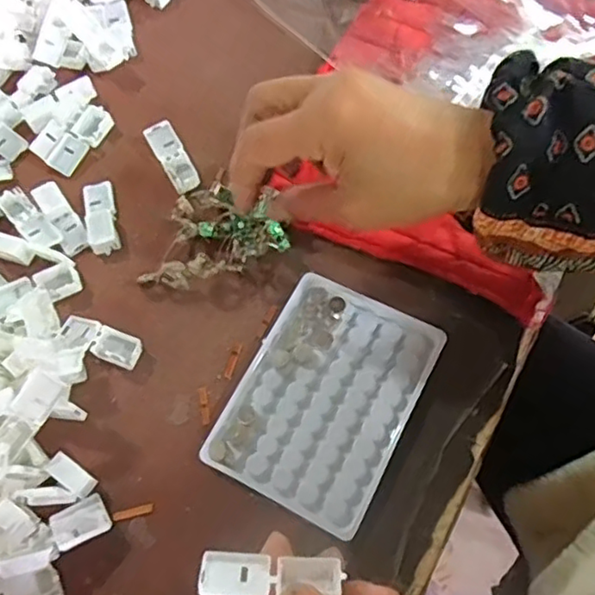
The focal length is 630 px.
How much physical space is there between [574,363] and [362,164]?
32.8 centimetres

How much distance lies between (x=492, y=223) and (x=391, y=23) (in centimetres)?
25.2

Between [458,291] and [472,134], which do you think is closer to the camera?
[472,134]

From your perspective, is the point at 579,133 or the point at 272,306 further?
the point at 272,306

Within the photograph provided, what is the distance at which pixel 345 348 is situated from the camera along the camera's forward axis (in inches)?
14.59

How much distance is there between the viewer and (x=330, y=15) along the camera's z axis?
48.0 centimetres

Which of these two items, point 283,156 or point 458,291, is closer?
point 283,156

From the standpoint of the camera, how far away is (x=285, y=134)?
291 millimetres

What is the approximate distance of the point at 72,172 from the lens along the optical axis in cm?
44.3

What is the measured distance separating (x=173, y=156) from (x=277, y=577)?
291mm

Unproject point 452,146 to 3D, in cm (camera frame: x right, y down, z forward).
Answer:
(7.0, -6.9, 28.5)

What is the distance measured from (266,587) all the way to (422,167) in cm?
18.8

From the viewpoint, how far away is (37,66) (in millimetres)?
473

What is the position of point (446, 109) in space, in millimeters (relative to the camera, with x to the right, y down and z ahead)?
(69, -87, 293)

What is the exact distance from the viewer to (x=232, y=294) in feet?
1.287

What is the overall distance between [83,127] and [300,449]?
279mm

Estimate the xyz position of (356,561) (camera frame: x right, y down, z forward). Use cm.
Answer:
(3.0, 13.5, 32.0)

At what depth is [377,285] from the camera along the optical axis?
1.288 feet

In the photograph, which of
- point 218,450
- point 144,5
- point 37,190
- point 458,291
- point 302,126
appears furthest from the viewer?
point 144,5

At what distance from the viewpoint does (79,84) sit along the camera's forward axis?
46.3cm

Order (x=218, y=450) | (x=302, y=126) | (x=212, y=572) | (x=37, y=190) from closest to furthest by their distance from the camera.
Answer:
(x=212, y=572) → (x=302, y=126) → (x=218, y=450) → (x=37, y=190)

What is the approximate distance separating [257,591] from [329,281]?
0.192m

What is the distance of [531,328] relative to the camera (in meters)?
0.370
